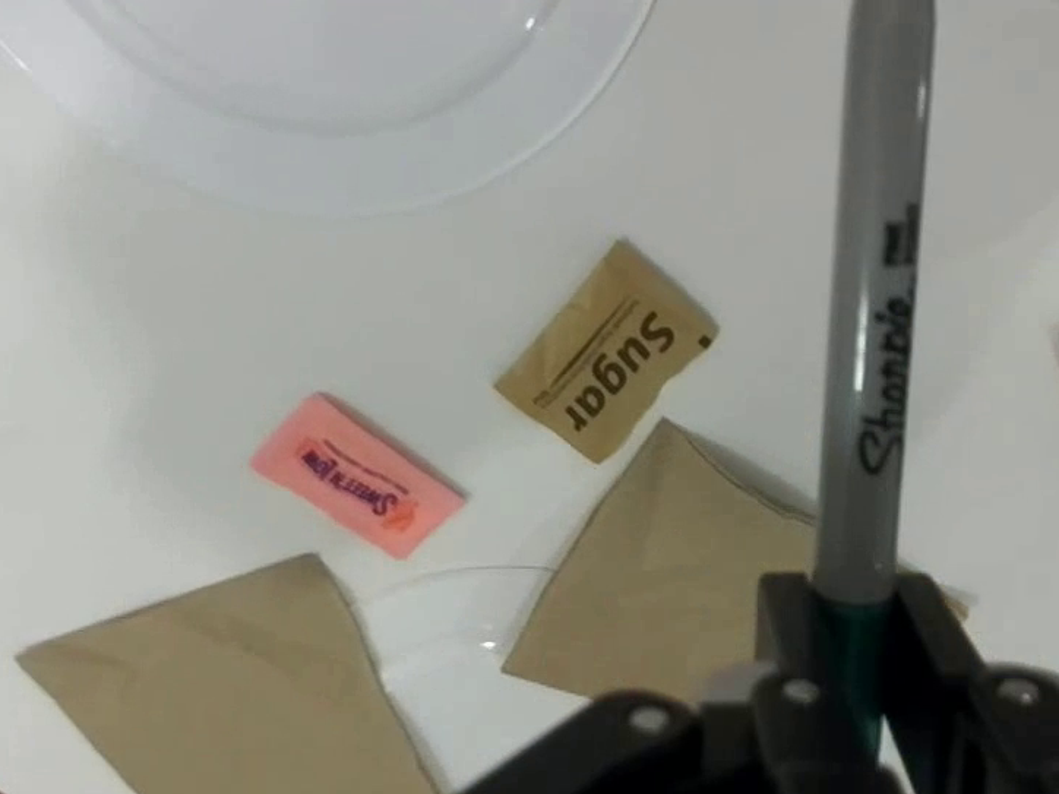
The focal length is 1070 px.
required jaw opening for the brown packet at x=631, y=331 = 4.4 cm
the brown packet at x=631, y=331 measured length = 6.3 cm
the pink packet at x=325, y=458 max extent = 6.1 cm
